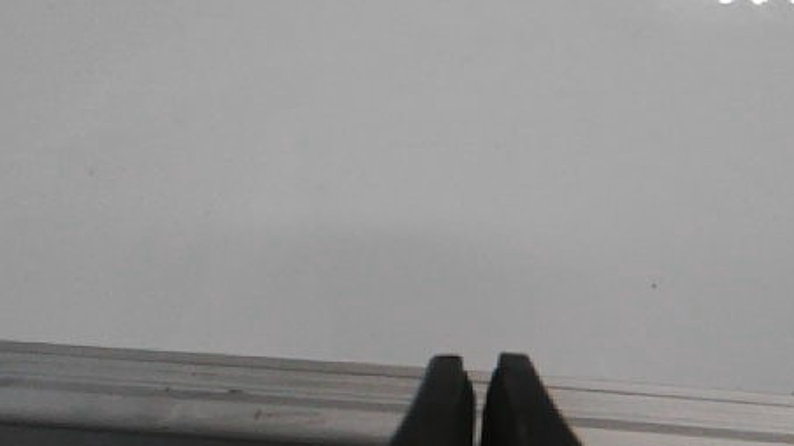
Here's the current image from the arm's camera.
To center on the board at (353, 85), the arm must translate left.
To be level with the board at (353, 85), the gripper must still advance 127 millimeters.
